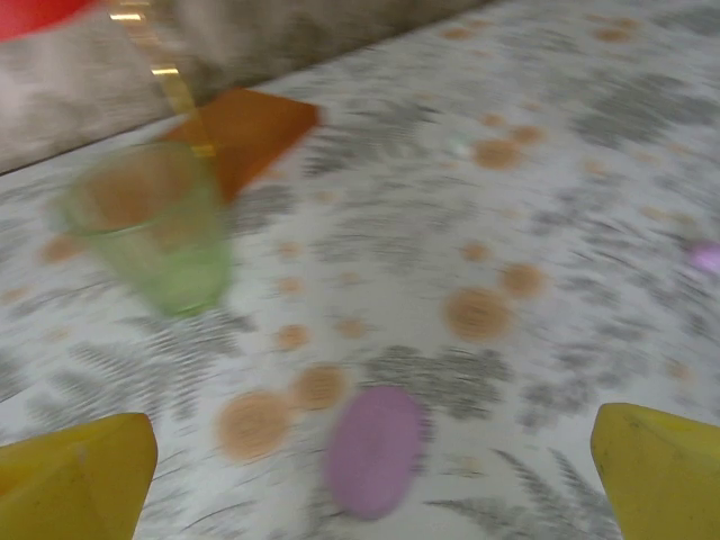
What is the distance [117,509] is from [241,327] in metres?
0.205

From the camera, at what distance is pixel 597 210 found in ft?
1.064

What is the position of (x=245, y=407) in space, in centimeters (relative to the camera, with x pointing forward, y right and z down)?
(24.8, -6.7, 7.8)

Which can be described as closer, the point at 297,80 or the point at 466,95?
the point at 466,95

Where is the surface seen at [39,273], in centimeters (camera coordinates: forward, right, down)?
(33.7, -25.1, 0.2)

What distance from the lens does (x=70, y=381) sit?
10.62 inches

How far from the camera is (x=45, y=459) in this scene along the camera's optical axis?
0.223 feet

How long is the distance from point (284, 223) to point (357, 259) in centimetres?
7.4

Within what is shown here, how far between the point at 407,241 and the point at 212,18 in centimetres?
34.4

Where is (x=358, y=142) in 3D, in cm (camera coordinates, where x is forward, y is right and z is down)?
(41.4, -0.5, -12.1)

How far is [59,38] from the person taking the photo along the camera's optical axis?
1.343 feet

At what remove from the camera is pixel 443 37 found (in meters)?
0.554

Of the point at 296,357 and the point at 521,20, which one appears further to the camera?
the point at 521,20

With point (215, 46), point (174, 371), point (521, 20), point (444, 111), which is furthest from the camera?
point (521, 20)

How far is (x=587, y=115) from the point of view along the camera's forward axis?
409 mm

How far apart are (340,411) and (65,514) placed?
0.180 metres

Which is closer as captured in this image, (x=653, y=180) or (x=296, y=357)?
(x=296, y=357)

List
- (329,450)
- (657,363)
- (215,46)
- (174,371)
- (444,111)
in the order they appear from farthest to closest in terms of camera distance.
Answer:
(215,46) → (444,111) → (174,371) → (657,363) → (329,450)

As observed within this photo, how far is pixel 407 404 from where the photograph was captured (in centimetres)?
21.5

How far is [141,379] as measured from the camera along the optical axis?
26.6 cm

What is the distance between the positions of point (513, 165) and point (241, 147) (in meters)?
0.241

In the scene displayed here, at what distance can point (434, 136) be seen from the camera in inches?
16.10

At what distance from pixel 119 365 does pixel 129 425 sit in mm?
219
